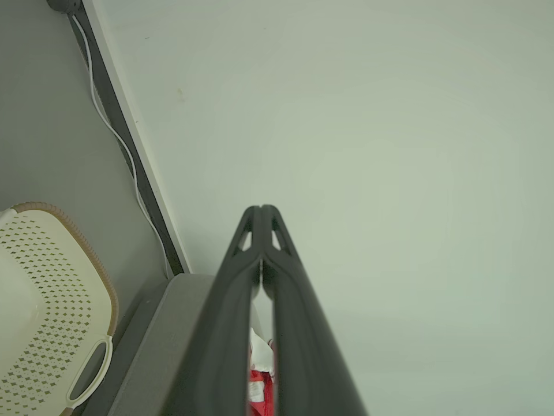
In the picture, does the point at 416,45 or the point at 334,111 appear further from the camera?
the point at 334,111

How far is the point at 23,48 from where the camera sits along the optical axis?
1.327 ft

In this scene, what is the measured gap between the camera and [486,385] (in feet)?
2.842

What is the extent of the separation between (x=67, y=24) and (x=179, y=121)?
0.916 ft

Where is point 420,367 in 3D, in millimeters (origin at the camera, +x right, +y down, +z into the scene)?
(442, 490, 902)

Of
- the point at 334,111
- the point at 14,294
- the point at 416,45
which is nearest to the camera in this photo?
the point at 14,294

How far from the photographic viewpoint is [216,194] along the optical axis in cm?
73.0

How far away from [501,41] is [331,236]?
1.705 ft

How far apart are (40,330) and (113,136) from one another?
42.5cm

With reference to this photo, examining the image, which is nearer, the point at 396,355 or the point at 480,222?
the point at 480,222

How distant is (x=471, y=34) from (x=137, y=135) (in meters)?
0.669

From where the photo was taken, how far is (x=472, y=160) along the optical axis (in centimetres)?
60.2

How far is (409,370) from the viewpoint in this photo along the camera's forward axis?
0.926 meters

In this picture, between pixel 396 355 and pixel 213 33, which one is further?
pixel 396 355

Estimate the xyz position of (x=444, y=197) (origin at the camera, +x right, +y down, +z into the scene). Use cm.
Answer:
(38.1, -2.3, 67.1)

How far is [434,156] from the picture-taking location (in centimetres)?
60.9

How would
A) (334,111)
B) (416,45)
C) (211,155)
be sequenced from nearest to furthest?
1. (416,45)
2. (334,111)
3. (211,155)

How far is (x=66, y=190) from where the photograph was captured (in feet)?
1.624

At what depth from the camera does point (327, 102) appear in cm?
55.8

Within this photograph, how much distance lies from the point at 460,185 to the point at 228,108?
533 millimetres

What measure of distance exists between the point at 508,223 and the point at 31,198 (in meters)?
0.988

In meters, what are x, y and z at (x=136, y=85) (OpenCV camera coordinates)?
(-0.293, -0.255, 0.549)

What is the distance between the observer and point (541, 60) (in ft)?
1.545
